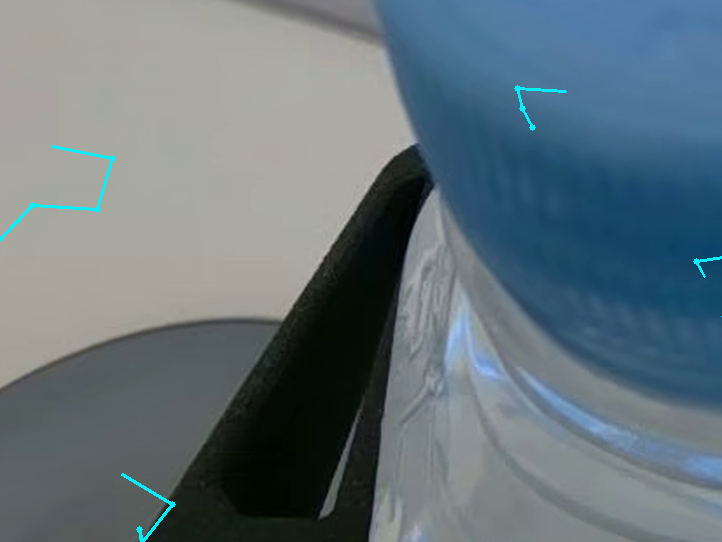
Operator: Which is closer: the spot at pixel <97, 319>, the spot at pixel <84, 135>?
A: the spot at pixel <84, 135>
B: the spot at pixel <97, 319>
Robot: B: the spot at pixel <97, 319>
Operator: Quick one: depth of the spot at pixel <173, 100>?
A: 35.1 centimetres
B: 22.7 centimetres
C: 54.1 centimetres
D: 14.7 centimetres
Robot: C: 54.1 centimetres
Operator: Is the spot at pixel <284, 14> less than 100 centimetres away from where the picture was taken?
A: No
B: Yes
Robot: B: Yes
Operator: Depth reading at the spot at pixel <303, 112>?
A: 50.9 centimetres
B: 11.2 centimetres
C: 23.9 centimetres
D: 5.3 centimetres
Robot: A: 50.9 centimetres
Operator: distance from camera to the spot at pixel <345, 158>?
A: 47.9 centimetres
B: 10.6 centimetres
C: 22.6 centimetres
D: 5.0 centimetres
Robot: A: 47.9 centimetres
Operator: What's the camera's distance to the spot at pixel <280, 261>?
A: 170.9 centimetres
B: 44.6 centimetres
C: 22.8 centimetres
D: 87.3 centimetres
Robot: B: 44.6 centimetres
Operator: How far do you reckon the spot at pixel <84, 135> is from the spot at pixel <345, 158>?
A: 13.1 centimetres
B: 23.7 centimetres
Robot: A: 13.1 centimetres
